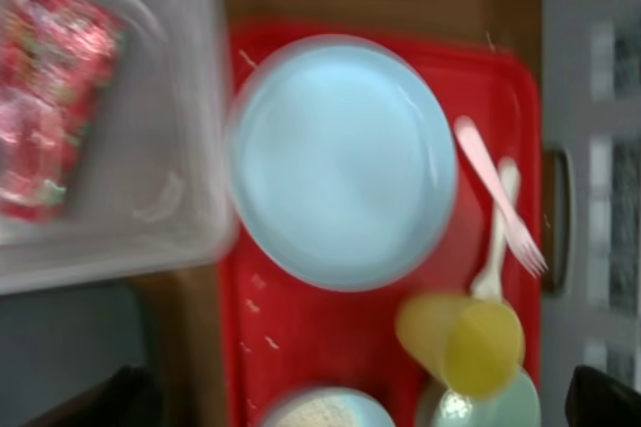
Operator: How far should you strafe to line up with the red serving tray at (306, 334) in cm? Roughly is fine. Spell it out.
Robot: Left five centimetres
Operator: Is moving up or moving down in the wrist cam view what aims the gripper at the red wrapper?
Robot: Up
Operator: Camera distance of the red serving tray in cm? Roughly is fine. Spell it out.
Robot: Thirty-four centimetres
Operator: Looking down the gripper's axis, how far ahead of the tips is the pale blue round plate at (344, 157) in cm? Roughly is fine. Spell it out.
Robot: Twenty-six centimetres
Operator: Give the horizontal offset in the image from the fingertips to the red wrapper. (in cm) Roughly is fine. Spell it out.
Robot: Left eighteen centimetres
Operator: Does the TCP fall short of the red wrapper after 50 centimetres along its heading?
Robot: No
